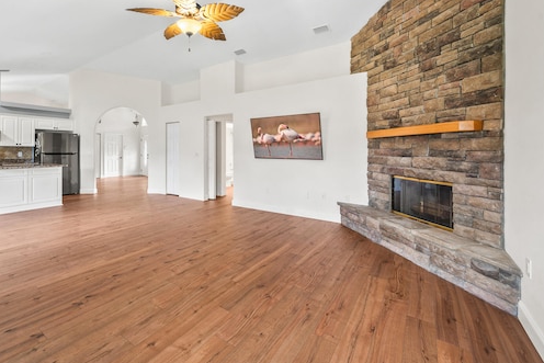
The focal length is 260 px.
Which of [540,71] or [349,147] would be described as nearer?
[540,71]

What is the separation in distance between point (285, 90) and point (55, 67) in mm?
5449

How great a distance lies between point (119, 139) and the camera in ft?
36.9

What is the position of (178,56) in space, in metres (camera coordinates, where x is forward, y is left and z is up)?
(5.39, 2.10, 2.77)

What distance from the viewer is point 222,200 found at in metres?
6.62

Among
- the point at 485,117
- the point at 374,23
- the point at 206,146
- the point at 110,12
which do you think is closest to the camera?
the point at 485,117

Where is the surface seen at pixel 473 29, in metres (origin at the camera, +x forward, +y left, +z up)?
(2.75, -1.97, 1.53)

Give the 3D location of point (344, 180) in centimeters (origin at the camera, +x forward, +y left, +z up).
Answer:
(469, -121, 4)

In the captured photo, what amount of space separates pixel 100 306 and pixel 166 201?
4.49 m

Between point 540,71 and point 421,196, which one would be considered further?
point 421,196

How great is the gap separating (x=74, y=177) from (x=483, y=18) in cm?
842

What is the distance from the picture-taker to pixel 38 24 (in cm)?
330

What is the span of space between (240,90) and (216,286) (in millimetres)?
4625

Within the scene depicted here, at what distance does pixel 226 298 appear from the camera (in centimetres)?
219

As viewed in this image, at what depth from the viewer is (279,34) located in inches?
174

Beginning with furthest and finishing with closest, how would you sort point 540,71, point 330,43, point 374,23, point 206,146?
1. point 206,146
2. point 330,43
3. point 374,23
4. point 540,71

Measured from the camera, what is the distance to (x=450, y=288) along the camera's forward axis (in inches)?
102

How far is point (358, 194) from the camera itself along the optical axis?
457 centimetres

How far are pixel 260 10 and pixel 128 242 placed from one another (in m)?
3.80

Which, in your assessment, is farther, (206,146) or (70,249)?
(206,146)

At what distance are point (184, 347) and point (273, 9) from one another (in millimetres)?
4170

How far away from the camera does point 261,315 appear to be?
2014 mm

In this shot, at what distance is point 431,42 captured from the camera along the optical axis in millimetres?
3188
